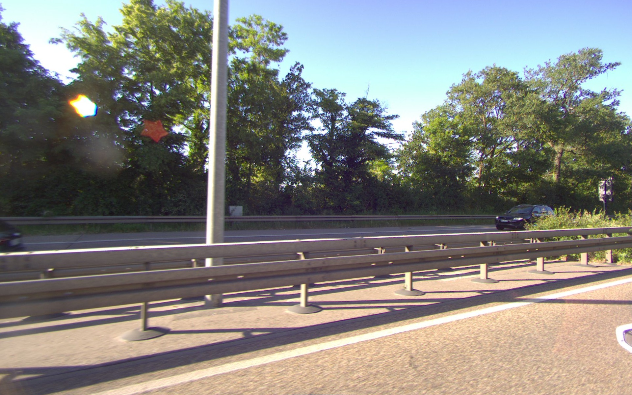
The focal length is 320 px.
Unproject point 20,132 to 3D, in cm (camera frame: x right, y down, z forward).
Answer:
(-1269, -277, 1383)

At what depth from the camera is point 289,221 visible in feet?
63.0

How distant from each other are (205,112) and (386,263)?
3452 mm

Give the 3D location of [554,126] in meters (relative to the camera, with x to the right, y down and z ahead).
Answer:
(22.95, -6.84, 31.54)

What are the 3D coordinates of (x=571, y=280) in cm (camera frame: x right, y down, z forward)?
(481, 147, 615)

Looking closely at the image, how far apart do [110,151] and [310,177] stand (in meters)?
12.3

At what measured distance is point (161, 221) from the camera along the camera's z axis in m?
16.8

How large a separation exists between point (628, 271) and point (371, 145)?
53.5 feet

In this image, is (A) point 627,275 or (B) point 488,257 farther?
(A) point 627,275

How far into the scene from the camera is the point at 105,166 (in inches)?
675

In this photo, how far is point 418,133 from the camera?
3164 centimetres

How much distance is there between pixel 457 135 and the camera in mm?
28935

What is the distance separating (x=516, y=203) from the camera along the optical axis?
119ft

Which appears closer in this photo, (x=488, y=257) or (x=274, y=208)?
(x=488, y=257)

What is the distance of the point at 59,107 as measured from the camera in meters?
14.6

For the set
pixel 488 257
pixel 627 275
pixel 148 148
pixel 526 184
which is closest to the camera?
pixel 488 257

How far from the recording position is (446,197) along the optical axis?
98.9ft

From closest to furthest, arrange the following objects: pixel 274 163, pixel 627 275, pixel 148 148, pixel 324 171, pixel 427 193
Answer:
pixel 627 275 → pixel 148 148 → pixel 274 163 → pixel 324 171 → pixel 427 193

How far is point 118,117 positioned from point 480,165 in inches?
1334

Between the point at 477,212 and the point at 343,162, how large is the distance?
12.1m

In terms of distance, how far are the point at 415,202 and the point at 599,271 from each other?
2211cm

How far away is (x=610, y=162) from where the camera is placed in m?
40.9

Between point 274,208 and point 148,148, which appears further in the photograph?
point 274,208
